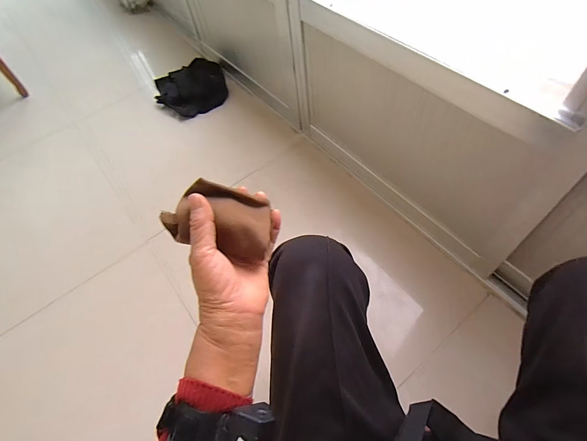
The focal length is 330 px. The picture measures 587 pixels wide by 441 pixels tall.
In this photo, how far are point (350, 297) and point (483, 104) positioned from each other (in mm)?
466

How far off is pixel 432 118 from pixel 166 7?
1728 millimetres

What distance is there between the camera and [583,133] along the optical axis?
0.51 metres

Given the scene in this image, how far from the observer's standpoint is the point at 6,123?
1398mm

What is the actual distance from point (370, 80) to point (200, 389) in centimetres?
77.0

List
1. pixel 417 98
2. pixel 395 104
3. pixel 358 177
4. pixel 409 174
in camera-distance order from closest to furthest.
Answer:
pixel 417 98, pixel 395 104, pixel 409 174, pixel 358 177

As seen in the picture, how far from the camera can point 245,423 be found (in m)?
0.27

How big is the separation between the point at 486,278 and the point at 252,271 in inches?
30.55

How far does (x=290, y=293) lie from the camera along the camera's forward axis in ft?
1.41

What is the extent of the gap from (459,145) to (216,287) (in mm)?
652

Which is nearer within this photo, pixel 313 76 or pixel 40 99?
pixel 313 76

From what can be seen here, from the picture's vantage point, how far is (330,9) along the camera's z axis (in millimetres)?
784

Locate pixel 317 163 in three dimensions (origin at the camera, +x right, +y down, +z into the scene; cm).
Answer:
(8.9, -20.8, 120.6)

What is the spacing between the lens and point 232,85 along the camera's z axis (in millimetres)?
1421

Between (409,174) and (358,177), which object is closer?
(409,174)

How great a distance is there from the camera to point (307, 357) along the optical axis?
0.40 meters

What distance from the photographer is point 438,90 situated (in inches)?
26.35

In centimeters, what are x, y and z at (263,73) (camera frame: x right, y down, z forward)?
(-11.5, -56.7, 127.8)

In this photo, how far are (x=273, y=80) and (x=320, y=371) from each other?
111.1cm

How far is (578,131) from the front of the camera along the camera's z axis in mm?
498

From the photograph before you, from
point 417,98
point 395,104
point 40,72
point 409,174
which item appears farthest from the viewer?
point 40,72

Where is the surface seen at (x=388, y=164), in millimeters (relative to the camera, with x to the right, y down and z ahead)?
(278, -163, 963)

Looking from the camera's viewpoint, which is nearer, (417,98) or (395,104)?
(417,98)
